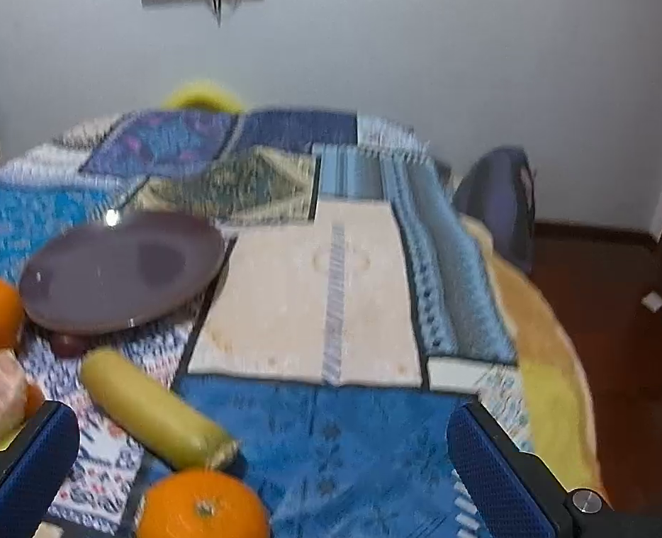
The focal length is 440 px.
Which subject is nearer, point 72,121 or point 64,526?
point 64,526

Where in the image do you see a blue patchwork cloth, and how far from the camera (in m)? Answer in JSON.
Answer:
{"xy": [346, 313], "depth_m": 0.348}

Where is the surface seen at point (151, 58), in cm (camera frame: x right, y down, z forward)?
(-58.4, -73.0, 128.1)

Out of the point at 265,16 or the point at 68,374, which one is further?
the point at 265,16

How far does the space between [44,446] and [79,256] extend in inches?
13.83

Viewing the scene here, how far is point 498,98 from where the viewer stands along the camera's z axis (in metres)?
1.437

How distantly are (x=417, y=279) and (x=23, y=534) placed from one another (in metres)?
0.361

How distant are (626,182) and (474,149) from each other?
0.826 m

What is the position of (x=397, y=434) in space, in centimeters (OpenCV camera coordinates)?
(4.4, 10.1, 25.4)

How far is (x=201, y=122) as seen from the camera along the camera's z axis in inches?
28.45

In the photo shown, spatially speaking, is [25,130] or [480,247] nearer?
[480,247]

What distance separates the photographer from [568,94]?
4.688 ft

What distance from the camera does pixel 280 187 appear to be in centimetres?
55.1

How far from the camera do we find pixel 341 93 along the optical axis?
141.1 cm

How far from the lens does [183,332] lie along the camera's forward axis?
0.313 m

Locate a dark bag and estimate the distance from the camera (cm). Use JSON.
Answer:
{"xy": [493, 206], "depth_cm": 139.2}

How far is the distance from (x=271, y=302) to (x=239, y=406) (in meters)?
0.107

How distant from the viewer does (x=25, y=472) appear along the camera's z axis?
0.067 metres

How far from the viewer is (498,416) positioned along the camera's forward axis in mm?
278

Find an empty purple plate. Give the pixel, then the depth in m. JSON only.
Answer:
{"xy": [127, 269], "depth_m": 0.370}
